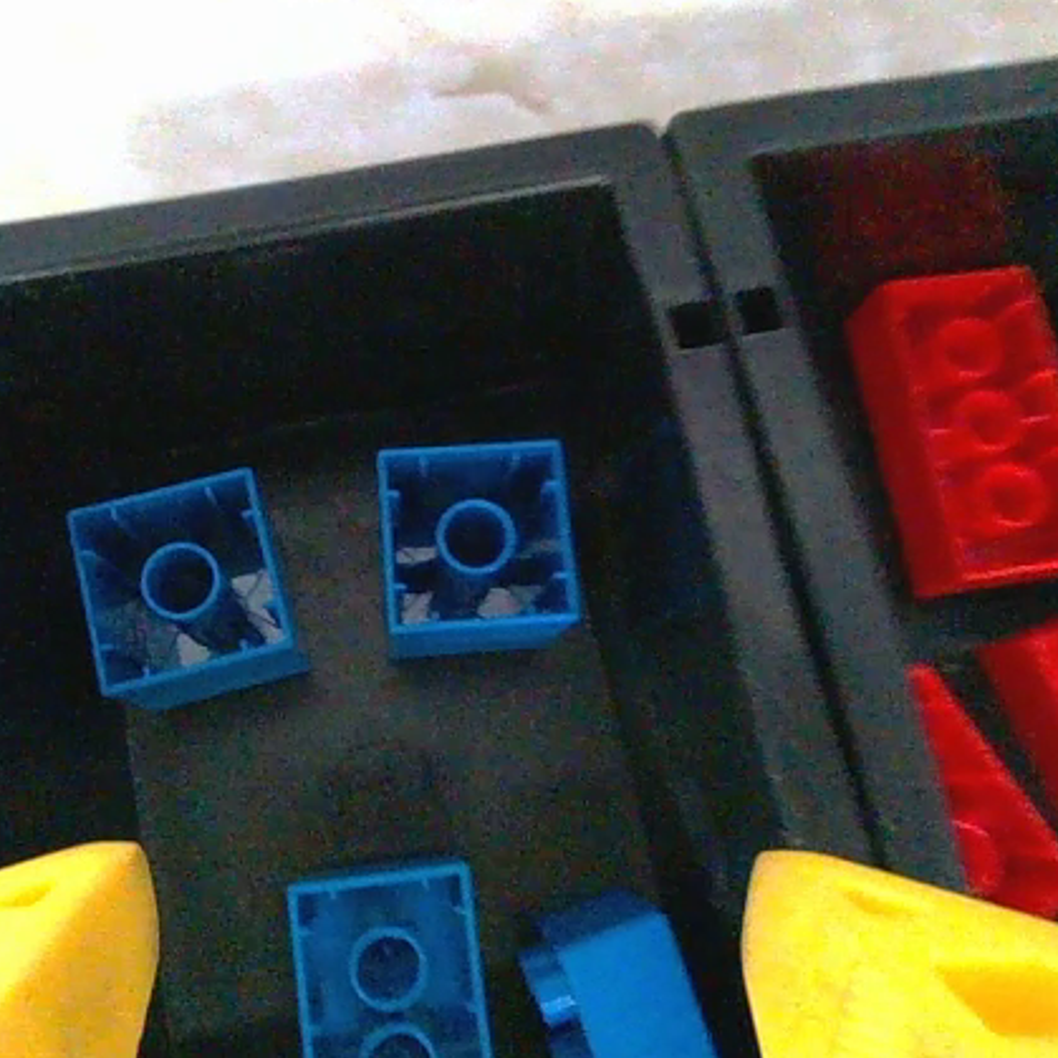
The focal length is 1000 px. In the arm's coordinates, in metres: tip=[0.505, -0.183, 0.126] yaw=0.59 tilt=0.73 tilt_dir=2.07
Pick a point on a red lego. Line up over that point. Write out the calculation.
Red lego: at (996, 491)
Going straight down, the gripper lands at: (409, 860)
Offset right in the picture ≈ 0.118 m
Offset up in the picture ≈ 0.072 m
Picture right, in the arm's axes = (cos(yaw), sin(yaw)) = (cos(0.59), sin(0.59)) = (0.831, 0.556)
Picture up, in the arm's axes = (-sin(yaw), cos(yaw)) = (-0.556, 0.831)
Move = offset right · picture right + offset up · picture up = 0.118 · (0.831, 0.556) + 0.072 · (-0.556, 0.831) = (0.058, 0.125) m
Goal = tip + move = (0.505, -0.183) + (0.058, 0.125) = (0.563, -0.058) m
Distance to move = √(0.058² + 0.125²) = 0.138 m
Lined up to begin with (within 0.02 m)? 0.138 ≥ 0.02, so no
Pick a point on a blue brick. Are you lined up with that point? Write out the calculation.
Blue brick: at (385, 938)
Going straight down, the gripper lands at: (409, 860)
Offset right in the picture ≈ -0.004 m
Offset up in the picture ≈ -0.013 m
Picture right, in the arm's axes = (cos(yaw), sin(yaw)) = (cos(0.59), sin(0.59)) = (0.831, 0.556)
Picture up, in the arm's axes = (-sin(yaw), cos(yaw)) = (-0.556, 0.831)
Move = offset right · picture right + offset up · picture up = -0.004 · (0.831, 0.556) + (-0.013) · (-0.556, 0.831) = (0.004, -0.013) m
Goal = tip + move = (0.505, -0.183) + (0.004, -0.013) = (0.509, -0.196) m
Distance to move = √(0.004² + (-0.013)²) = 0.014 m
Lined up (within 0.02 m)? 0.014 < 0.02, so yes
